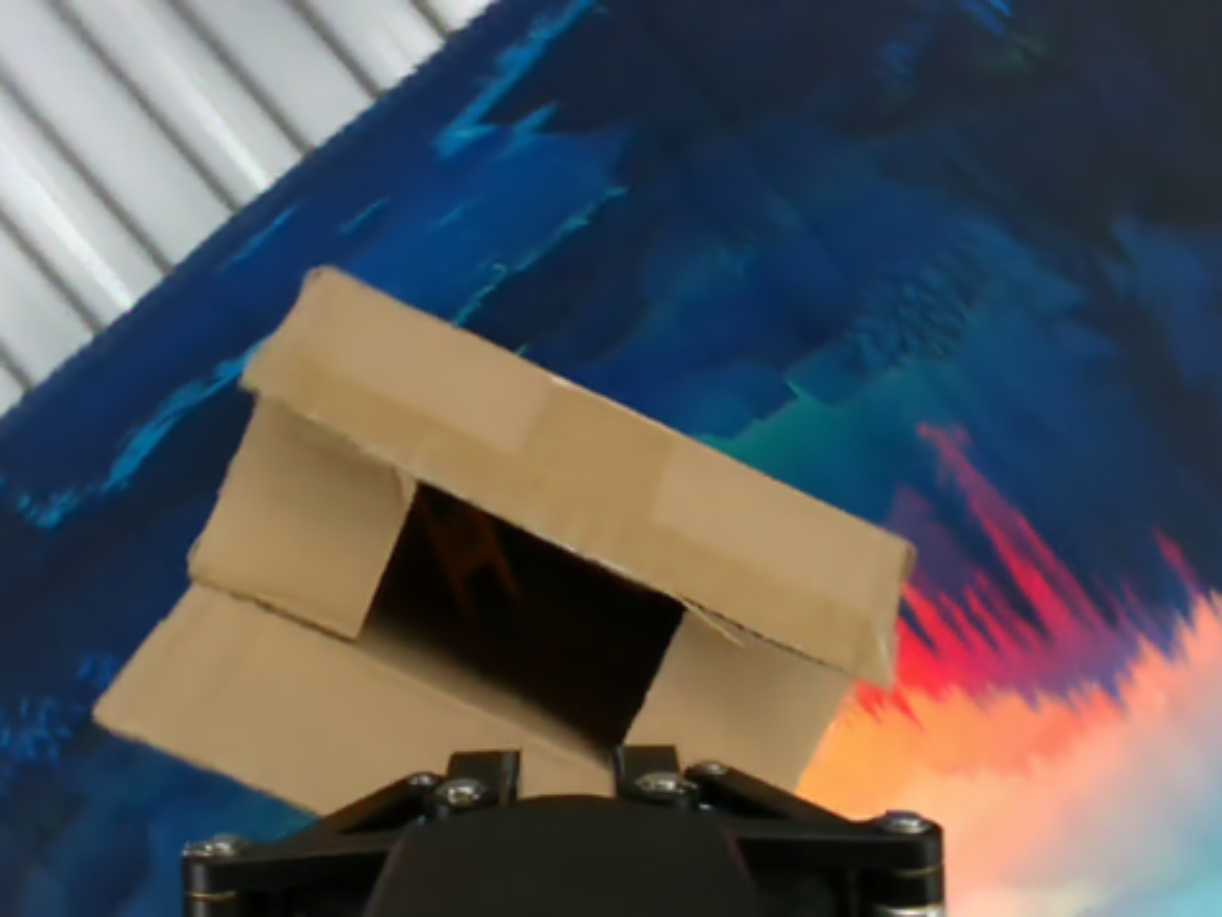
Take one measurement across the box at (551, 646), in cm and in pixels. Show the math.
Actual span ≈ 20.6 cm
Opposite edges: (220, 499), (809, 760)
Span in the image = √((809 - 220)² + (760 - 499)²) = 644 px
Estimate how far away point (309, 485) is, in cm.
36.6
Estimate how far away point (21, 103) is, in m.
0.49
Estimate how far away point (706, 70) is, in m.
0.50
